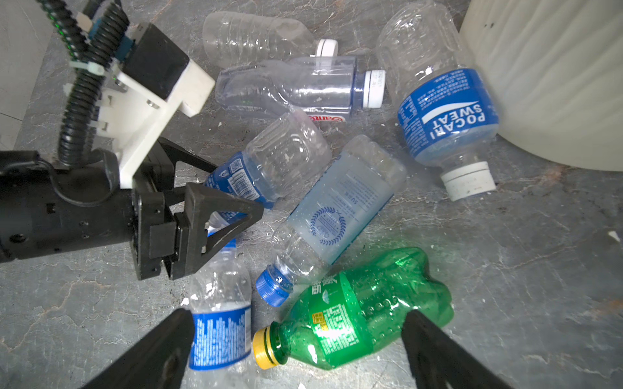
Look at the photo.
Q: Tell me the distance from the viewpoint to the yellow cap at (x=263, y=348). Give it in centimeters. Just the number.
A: 18.7
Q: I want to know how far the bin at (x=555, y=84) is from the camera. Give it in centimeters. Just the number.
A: 13.9
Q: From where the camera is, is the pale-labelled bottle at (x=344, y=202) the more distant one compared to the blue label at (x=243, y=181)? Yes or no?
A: No
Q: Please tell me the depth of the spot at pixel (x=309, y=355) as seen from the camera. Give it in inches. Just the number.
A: 6.6
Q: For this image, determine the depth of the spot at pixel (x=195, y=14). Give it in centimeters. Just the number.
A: 35.6
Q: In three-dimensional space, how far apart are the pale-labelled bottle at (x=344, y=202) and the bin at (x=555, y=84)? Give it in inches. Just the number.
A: 5.9
